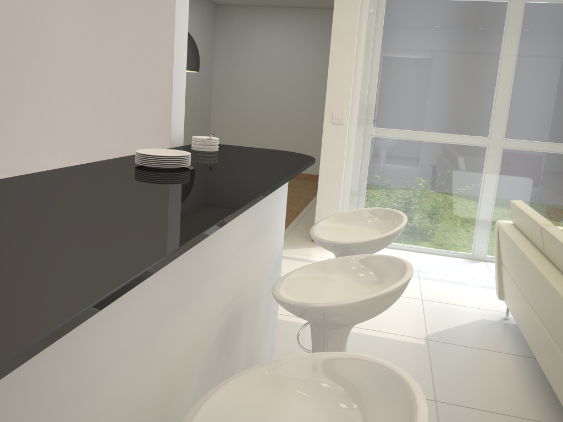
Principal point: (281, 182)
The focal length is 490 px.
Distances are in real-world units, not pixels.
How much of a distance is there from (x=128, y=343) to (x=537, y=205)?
15.8ft

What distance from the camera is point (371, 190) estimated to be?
5215 mm

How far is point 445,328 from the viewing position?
3423 millimetres

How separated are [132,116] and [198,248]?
4.69 feet

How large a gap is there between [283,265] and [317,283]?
2839mm

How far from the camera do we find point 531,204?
4.87 m

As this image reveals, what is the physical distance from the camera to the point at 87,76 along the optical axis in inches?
100

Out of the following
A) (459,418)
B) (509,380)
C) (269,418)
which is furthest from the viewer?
(509,380)

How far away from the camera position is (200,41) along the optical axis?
8.84 metres

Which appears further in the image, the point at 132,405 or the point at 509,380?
the point at 509,380

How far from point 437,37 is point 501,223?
2.20m

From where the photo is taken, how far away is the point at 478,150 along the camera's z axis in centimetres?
491

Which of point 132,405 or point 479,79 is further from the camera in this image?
point 479,79

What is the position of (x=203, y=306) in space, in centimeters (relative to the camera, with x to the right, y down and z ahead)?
(-22, 36, 140)

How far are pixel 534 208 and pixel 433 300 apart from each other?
176 centimetres

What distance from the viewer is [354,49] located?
4.89 m

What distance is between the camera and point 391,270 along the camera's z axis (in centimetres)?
163

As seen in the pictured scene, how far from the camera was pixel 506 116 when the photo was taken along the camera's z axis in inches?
189

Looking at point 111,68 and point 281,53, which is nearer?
point 111,68

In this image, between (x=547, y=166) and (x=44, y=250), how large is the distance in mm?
4977

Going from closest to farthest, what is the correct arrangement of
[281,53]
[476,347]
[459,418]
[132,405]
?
1. [132,405]
2. [459,418]
3. [476,347]
4. [281,53]

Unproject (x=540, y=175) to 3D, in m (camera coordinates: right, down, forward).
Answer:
(2.57, -0.07, 4.82)

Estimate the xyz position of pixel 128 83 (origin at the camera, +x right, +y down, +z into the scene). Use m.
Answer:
(-0.78, -0.51, 2.50)
